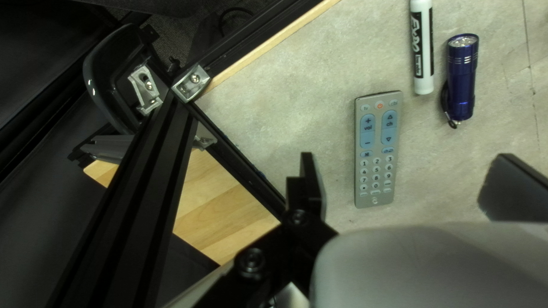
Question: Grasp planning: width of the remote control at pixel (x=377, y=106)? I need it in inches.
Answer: 1.9 in.

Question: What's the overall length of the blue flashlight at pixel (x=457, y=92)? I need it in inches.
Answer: 3.8 in.

